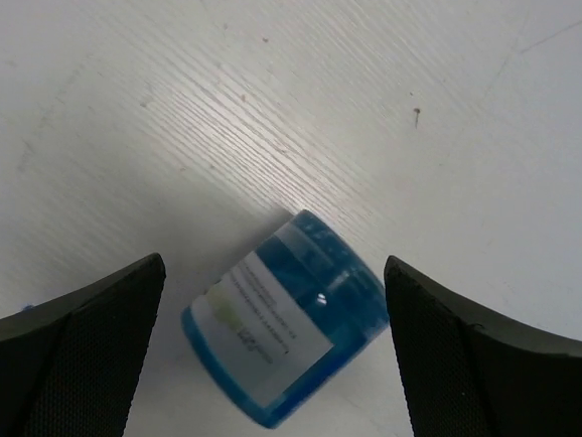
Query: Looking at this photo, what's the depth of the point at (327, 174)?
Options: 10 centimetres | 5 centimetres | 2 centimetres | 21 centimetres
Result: 21 centimetres
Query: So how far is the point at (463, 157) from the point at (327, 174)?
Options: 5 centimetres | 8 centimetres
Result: 8 centimetres
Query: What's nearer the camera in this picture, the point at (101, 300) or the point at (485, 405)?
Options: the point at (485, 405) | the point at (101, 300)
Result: the point at (485, 405)
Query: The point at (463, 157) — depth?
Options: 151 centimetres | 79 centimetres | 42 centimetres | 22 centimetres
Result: 22 centimetres
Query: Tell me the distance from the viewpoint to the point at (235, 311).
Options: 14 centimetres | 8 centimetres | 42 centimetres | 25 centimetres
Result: 14 centimetres
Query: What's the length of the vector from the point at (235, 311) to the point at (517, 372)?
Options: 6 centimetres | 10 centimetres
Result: 10 centimetres
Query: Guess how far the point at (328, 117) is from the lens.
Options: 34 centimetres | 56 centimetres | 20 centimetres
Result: 20 centimetres
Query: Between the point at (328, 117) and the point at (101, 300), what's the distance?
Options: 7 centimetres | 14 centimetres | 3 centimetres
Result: 14 centimetres
